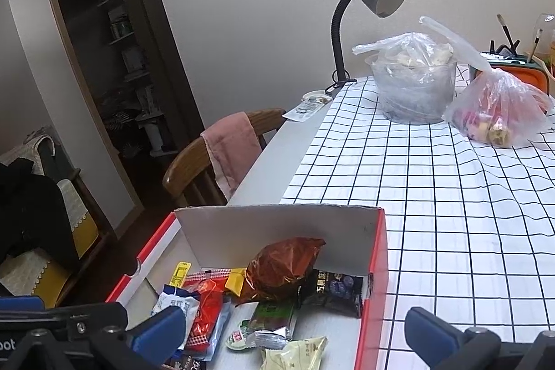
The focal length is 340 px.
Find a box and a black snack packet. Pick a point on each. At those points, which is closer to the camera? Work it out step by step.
Box: pixel (206, 238), depth ≈ 45.4 cm
Black snack packet: pixel (335, 291), depth ≈ 37.0 cm
Comparison: 37.0 < 45.4
Closer: black snack packet
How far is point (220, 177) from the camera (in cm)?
93.7
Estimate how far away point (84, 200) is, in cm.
168.0
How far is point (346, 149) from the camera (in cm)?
69.3
